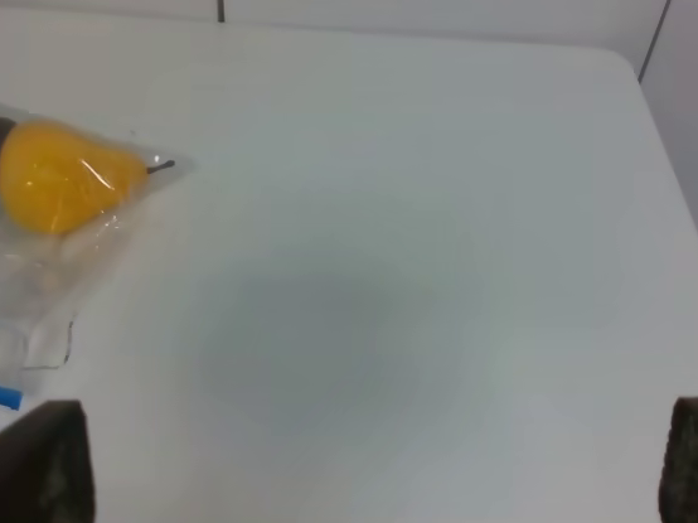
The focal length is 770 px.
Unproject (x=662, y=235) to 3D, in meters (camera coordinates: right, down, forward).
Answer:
(0.224, -0.019, 0.551)

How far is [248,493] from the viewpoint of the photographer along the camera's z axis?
399 mm

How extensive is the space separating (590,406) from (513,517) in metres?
0.088

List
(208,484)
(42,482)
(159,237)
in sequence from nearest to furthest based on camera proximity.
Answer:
(42,482) → (208,484) → (159,237)

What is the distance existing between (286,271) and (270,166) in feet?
0.341

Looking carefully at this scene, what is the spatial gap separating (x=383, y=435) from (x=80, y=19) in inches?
18.77

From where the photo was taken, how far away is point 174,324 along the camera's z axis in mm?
467

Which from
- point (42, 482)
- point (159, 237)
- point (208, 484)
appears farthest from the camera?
point (159, 237)

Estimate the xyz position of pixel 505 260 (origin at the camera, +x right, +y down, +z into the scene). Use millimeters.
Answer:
(107, -1, 522)

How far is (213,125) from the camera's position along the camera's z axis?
596 millimetres

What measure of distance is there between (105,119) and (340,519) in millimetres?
361

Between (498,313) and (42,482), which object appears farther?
(498,313)

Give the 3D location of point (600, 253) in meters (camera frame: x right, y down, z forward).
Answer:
(0.174, -0.005, 0.534)

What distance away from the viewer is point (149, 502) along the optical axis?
393 millimetres

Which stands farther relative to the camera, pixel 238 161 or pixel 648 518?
pixel 238 161

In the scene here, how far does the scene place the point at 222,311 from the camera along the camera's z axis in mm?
475

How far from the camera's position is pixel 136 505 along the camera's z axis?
0.391 m

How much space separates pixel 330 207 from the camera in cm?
54.5

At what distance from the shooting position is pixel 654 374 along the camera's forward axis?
467 millimetres

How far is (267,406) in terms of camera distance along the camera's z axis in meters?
0.434

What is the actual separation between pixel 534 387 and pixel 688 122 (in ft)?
1.518

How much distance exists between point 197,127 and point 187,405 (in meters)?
0.247
